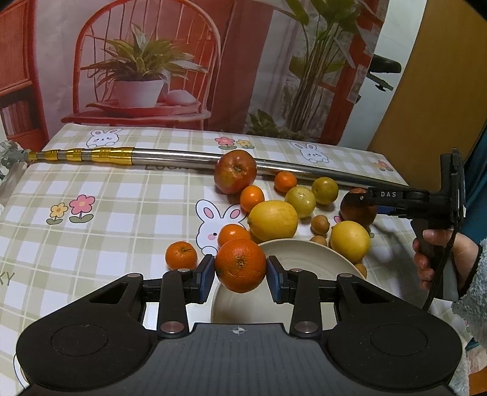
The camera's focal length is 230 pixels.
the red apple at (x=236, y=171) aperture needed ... 2.6 in
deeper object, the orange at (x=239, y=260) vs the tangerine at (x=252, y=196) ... The tangerine
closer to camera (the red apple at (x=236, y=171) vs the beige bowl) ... The beige bowl
